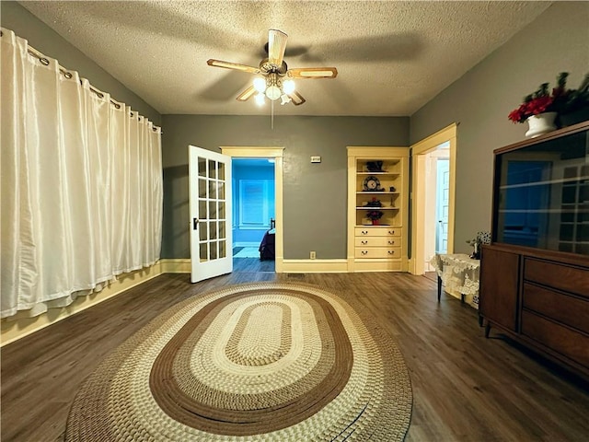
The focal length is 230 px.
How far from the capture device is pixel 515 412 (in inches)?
43.2

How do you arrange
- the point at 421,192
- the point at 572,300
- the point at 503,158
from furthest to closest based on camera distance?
the point at 421,192 > the point at 503,158 > the point at 572,300

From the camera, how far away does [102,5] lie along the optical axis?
172 centimetres

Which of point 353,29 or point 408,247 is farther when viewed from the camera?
point 408,247

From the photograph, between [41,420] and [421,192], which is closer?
[41,420]

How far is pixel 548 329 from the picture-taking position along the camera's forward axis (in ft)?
4.37

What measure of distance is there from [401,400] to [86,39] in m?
3.66

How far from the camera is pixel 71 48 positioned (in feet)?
6.99

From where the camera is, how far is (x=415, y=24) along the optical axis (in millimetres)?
1842

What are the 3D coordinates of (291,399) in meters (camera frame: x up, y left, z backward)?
(-0.92, 0.02, -1.17)

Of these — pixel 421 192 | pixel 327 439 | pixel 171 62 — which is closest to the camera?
pixel 327 439

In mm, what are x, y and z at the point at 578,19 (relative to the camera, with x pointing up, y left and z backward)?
(1331, -1879, -1502)

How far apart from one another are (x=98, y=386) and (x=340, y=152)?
374cm

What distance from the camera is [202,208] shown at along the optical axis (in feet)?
11.5

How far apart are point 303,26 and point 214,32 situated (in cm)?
76

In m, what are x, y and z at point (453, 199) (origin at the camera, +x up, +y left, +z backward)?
(0.26, -1.90, -2.71)

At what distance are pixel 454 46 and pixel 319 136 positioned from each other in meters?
1.98

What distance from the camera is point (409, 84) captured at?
275 centimetres

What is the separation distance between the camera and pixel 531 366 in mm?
1442

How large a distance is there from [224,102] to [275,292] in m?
2.72

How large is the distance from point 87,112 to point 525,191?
3.75 metres

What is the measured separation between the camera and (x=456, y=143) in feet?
8.66
